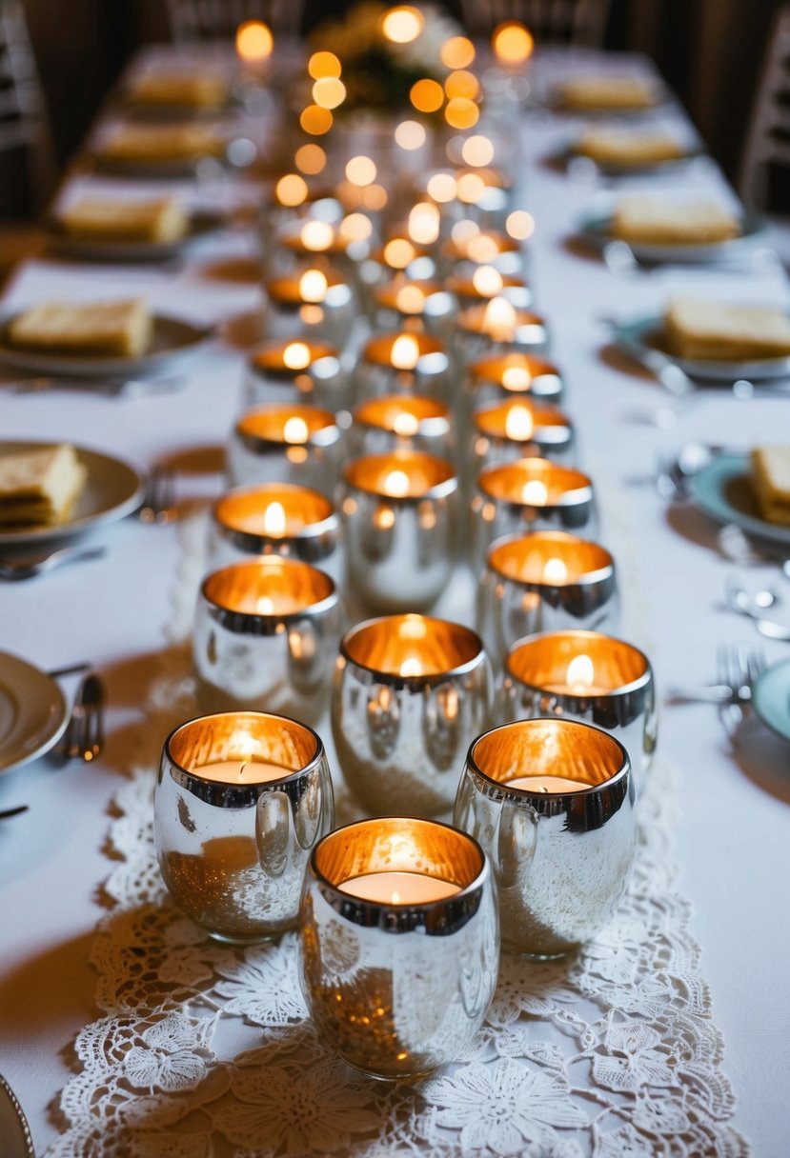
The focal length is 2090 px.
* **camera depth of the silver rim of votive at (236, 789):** 84 cm
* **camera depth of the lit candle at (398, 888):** 84 cm
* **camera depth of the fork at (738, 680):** 109 cm
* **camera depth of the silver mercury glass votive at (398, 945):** 78 cm
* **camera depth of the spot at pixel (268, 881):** 86 cm
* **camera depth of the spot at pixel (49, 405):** 148 cm
